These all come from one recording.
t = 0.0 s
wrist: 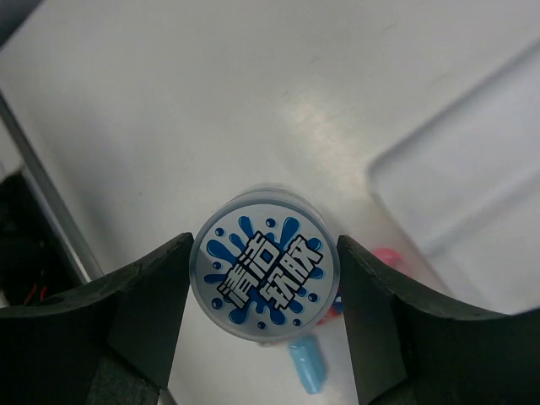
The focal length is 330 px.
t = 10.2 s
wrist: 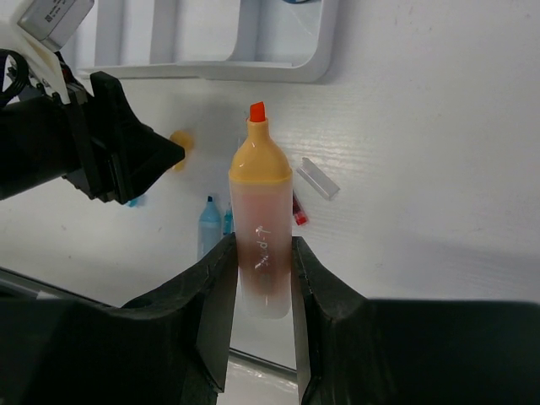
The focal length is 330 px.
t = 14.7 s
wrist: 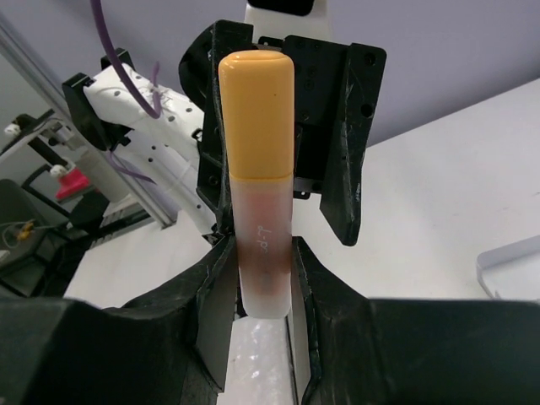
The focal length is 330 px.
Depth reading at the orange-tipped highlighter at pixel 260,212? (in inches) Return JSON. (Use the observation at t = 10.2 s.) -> {"result_in": 4.9}
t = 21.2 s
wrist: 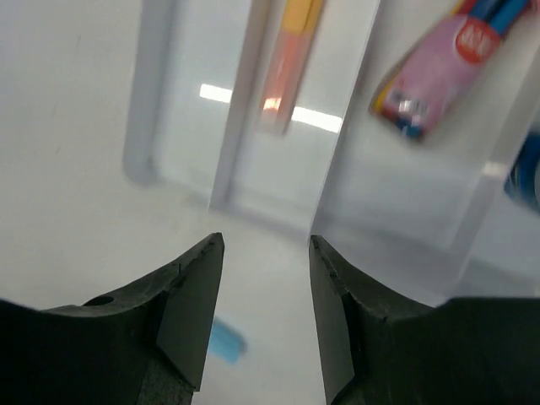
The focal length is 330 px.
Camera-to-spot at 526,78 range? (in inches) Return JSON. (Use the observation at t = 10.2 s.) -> {"result_in": 9.5}
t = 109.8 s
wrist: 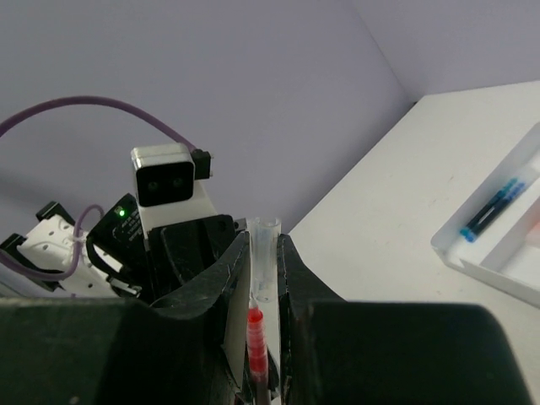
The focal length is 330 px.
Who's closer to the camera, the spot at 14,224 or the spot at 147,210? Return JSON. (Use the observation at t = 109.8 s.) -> {"result": "spot at 147,210"}
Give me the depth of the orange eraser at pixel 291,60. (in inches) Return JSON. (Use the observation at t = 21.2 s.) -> {"result_in": 9.3}
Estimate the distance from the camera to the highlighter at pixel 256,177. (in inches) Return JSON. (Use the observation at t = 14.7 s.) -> {"result_in": 4.7}
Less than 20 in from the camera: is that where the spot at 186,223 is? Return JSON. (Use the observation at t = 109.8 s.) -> {"result": true}
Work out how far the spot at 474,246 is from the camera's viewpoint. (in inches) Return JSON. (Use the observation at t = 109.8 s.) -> {"result_in": 17.4}
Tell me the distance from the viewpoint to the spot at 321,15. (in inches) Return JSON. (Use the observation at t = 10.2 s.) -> {"result_in": 10.0}
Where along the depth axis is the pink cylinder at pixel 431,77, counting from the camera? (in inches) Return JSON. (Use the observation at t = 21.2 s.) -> {"result_in": 7.2}
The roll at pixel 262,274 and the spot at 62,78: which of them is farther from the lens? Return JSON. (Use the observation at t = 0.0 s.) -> {"result": "spot at 62,78"}
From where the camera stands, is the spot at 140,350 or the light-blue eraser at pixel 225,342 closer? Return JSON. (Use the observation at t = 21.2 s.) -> {"result": "spot at 140,350"}
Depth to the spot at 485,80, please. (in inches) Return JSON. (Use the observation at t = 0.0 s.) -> {"result_in": 10.2}
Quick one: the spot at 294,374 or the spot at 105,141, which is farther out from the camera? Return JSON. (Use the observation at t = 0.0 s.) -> {"result": "spot at 105,141"}
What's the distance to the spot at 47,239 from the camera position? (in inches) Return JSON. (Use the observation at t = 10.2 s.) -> {"result_in": 17.9}
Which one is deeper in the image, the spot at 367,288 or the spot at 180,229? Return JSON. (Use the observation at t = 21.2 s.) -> {"result": "spot at 180,229"}
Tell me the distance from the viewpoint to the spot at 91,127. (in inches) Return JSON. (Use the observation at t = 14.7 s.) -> {"result_in": 17.2}
